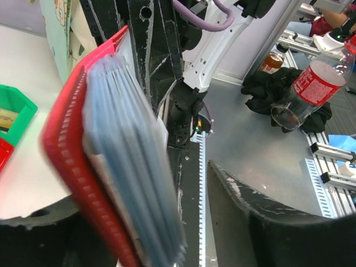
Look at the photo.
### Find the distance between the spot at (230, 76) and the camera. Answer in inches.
roughly 36.6 in

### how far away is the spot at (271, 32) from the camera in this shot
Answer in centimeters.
roughly 80.1 cm

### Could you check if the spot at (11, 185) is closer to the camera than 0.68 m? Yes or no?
yes

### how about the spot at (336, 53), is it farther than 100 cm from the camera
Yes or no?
no

